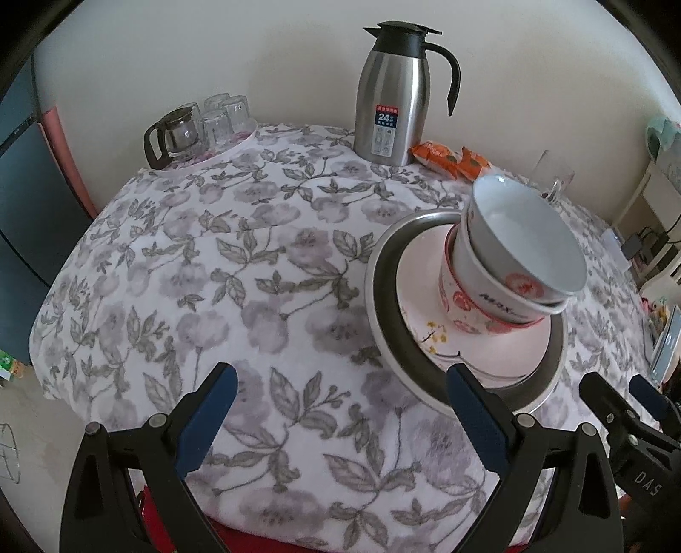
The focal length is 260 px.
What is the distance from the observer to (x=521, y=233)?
0.577 ft

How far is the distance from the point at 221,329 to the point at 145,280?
0.498ft

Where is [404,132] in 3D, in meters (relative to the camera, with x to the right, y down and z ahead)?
(0.108, -0.268, 0.368)

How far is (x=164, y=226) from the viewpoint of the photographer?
1.095 feet

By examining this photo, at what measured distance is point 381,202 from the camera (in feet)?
1.210

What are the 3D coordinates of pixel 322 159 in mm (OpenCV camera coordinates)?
(-30, -241, 429)

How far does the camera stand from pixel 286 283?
290mm

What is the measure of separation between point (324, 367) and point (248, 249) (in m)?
0.176

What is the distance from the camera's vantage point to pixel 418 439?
20.7 cm

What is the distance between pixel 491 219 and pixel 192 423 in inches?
8.93

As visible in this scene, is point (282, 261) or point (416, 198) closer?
point (282, 261)

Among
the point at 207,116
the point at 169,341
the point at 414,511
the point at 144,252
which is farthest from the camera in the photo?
the point at 207,116

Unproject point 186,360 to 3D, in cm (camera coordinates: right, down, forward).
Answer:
(-16.2, 7.2, 23.6)

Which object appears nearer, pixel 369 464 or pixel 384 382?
pixel 369 464

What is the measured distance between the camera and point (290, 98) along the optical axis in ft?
1.582

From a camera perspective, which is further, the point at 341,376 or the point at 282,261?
the point at 282,261

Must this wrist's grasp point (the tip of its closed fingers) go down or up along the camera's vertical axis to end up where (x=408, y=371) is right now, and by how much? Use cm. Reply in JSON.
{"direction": "down", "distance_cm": 2.5}

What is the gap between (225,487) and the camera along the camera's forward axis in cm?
17.4

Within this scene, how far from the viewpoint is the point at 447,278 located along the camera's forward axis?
0.193m

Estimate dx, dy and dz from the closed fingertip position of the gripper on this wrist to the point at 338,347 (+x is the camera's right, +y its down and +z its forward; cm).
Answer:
(0.0, 1.9, 12.3)

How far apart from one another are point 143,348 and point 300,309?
0.196m

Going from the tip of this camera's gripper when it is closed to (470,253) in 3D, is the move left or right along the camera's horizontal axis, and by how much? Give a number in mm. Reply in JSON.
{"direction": "right", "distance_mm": 87}

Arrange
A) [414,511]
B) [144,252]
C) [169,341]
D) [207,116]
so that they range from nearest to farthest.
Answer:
1. [414,511]
2. [169,341]
3. [144,252]
4. [207,116]

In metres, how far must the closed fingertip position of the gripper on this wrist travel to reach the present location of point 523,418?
0.091

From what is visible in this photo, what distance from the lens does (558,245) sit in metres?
0.160

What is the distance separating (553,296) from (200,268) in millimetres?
356

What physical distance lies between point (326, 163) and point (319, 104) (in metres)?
0.219
